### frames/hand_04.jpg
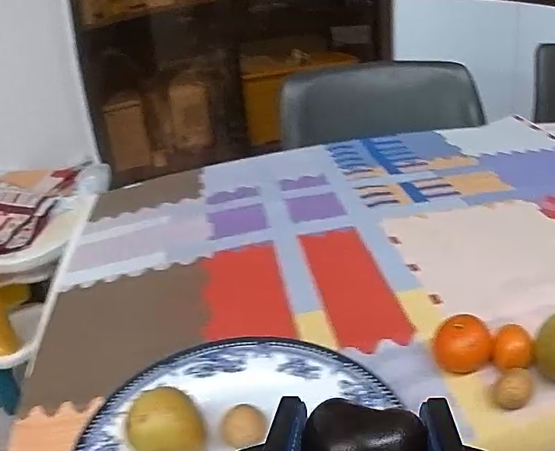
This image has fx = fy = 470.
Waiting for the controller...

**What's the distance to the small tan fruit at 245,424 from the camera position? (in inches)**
~10.0 inches

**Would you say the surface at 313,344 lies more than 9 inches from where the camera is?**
yes

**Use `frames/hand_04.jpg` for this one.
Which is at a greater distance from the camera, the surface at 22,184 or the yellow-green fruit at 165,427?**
the surface at 22,184

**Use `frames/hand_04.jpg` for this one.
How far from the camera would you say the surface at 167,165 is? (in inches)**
~54.8 inches

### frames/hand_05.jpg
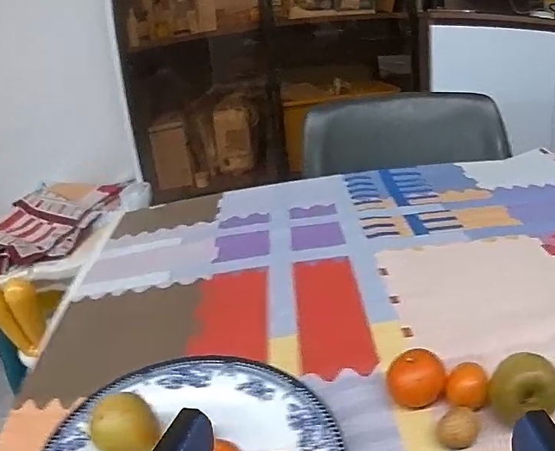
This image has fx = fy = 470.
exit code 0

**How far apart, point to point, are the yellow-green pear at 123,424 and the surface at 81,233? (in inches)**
~45.5 inches

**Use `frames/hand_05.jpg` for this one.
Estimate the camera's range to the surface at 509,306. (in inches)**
~14.6 inches

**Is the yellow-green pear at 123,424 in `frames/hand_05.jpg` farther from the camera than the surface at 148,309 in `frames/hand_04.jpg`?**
no

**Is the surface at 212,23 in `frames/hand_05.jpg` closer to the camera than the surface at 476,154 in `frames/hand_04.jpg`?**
no

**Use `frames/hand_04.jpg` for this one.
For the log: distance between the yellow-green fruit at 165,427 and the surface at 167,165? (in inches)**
~48.1 inches

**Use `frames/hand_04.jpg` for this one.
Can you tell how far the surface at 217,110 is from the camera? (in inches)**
~54.2 inches

